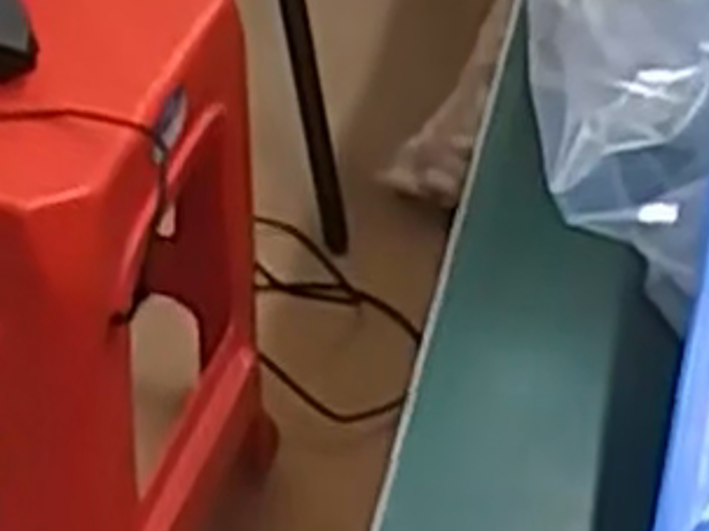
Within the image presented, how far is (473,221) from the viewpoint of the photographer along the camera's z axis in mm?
543

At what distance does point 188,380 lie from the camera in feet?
4.67

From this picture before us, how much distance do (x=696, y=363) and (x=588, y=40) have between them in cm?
12.5

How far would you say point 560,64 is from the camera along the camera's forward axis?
1.674 feet

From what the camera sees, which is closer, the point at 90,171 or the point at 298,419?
the point at 90,171

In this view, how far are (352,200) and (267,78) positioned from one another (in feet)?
0.77

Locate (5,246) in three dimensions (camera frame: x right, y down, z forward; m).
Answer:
(-0.199, -0.011, 0.957)

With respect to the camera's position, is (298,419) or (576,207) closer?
(576,207)

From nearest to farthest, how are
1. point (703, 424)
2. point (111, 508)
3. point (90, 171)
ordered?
point (703, 424) → point (90, 171) → point (111, 508)

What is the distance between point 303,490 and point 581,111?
3.069 feet

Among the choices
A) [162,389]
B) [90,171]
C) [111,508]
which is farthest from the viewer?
[162,389]

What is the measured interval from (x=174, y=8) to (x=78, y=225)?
0.768ft

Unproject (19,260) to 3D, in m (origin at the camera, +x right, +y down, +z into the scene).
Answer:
(-0.192, -0.003, 0.964)

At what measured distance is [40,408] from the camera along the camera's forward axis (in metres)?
1.04

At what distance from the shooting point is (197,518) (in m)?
1.43

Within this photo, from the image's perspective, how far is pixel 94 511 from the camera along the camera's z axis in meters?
1.08

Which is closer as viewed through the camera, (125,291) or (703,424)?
(703,424)

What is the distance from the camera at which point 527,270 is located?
0.54 meters

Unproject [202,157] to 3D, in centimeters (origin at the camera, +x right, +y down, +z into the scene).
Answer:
(-11.2, -7.9, 124.7)

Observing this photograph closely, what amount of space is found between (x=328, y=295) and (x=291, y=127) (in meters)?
0.17

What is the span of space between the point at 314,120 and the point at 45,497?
639 mm

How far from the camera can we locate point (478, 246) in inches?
21.18

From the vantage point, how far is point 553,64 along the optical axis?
0.51 meters
